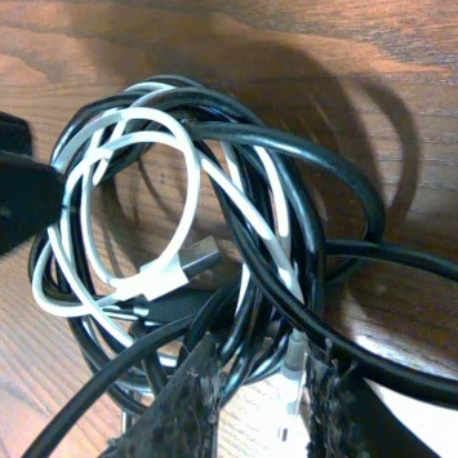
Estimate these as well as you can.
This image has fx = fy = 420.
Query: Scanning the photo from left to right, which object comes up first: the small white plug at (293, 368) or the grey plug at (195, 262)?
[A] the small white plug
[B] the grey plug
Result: B
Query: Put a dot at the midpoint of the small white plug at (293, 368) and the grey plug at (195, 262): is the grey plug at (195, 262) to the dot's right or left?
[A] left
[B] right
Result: A
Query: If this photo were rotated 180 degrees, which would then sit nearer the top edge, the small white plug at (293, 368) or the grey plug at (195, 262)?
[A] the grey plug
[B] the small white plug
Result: B
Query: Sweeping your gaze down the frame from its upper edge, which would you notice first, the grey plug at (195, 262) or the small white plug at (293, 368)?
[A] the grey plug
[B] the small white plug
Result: A
